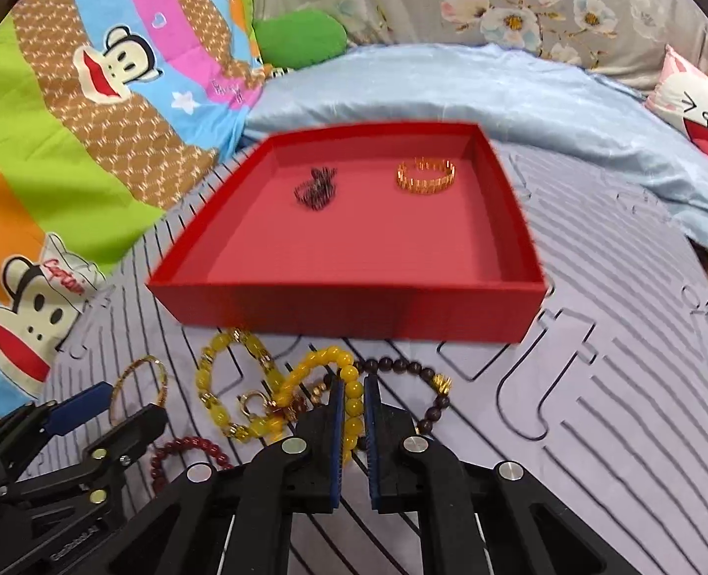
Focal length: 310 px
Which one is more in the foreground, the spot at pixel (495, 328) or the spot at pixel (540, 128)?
The spot at pixel (495, 328) is nearer.
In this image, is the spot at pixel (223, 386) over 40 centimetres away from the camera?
no
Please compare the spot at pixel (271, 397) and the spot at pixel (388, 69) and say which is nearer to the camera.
Should be the spot at pixel (271, 397).
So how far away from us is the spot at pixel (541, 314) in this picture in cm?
Close to 17.1 centimetres.
